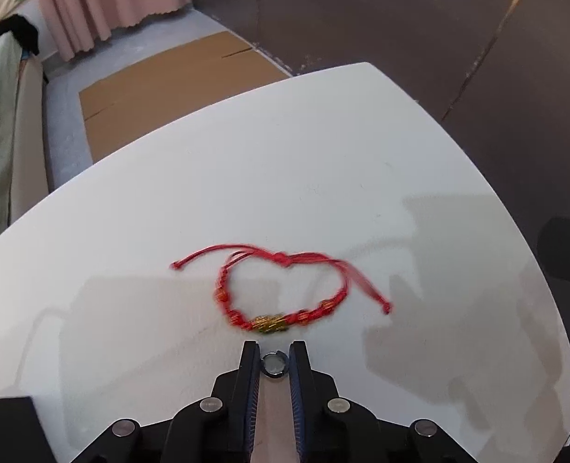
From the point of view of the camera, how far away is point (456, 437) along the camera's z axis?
0.343ft

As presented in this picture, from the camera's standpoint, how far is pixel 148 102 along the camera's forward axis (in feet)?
2.630

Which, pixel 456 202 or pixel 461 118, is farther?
pixel 461 118

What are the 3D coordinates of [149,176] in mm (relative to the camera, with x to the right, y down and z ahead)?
(-80, -35, 155)

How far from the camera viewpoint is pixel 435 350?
125 millimetres

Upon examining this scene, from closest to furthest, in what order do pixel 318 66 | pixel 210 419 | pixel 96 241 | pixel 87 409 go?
pixel 210 419
pixel 87 409
pixel 96 241
pixel 318 66

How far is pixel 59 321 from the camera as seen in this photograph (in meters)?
0.114

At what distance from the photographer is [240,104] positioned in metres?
0.183

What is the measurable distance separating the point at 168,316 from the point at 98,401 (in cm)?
6.1

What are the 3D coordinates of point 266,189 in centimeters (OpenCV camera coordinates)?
(-1.0, -2.3, 15.5)

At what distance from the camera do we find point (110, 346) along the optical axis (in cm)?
11.3

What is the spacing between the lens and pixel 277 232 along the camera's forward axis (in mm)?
145

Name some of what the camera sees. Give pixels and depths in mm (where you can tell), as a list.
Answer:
- bracelet (287, 289)
- table (317, 158): 167 mm
- ring (274, 364)

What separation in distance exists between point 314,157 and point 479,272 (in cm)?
12.3

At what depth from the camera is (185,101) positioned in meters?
0.805

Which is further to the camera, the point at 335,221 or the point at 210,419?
the point at 335,221

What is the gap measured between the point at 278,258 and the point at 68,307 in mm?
119

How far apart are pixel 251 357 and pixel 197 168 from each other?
0.110m
